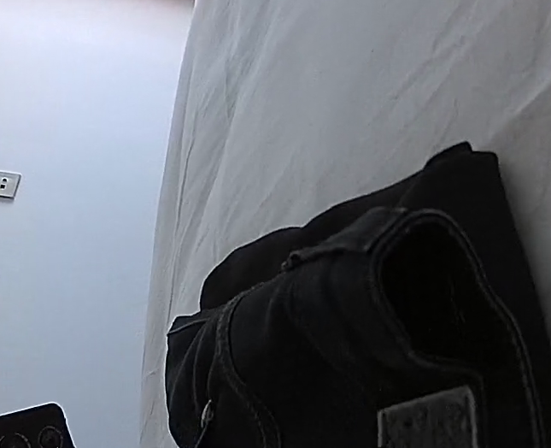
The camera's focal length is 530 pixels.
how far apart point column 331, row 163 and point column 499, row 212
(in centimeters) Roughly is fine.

12 centimeters

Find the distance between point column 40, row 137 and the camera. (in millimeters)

1708 millimeters

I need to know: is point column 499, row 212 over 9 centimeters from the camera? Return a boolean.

true

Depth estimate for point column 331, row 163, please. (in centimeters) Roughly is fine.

22 centimeters

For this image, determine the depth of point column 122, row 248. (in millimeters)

1607 millimeters

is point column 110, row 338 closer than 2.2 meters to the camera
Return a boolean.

true

